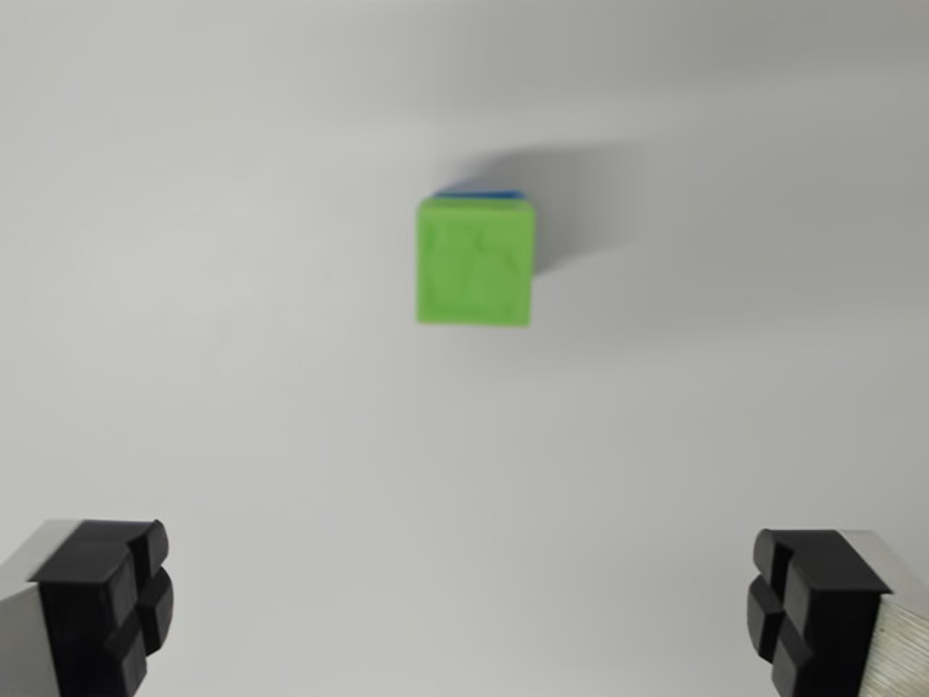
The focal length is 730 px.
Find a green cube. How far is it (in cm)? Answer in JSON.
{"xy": [475, 240], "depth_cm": 33.7}
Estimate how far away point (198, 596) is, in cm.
51.1
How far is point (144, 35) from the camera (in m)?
0.41
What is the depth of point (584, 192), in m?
0.43
